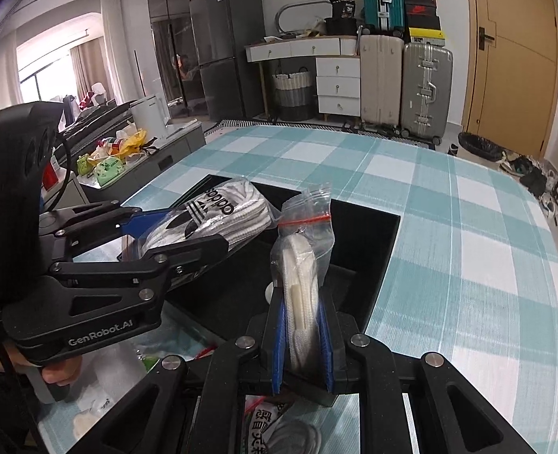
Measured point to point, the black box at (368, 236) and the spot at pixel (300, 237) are 3 in apart.
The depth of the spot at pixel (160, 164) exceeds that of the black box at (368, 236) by 29 in.
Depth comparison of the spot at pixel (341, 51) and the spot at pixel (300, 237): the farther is the spot at pixel (341, 51).
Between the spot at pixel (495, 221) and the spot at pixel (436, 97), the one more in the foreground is the spot at pixel (495, 221).
